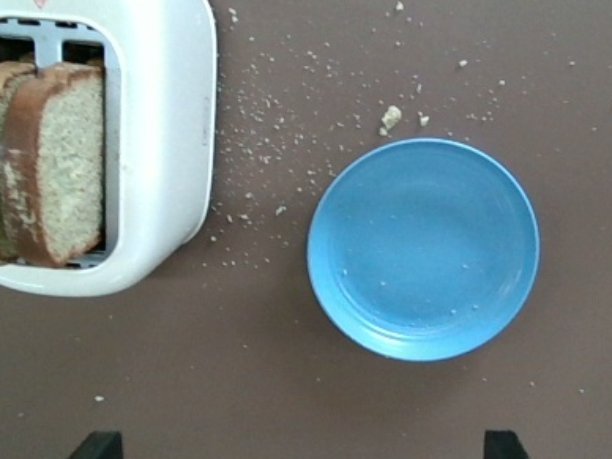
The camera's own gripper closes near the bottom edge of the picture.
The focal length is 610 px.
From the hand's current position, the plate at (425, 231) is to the right.
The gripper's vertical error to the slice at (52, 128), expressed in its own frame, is 92 millimetres up.
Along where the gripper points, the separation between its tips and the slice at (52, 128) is 152 millimetres.
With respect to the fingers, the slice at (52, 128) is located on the left.
